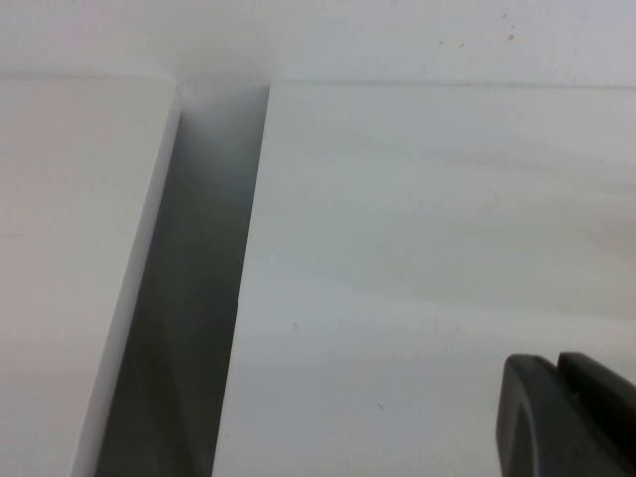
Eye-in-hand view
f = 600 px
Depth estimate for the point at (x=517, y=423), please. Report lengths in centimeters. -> 10.1
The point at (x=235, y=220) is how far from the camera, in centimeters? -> 69.4
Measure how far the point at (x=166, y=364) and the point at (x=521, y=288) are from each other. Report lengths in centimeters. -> 55.0
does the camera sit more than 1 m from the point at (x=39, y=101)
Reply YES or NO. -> NO
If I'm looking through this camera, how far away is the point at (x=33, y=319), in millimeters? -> 353
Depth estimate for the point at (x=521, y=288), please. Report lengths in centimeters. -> 36.9
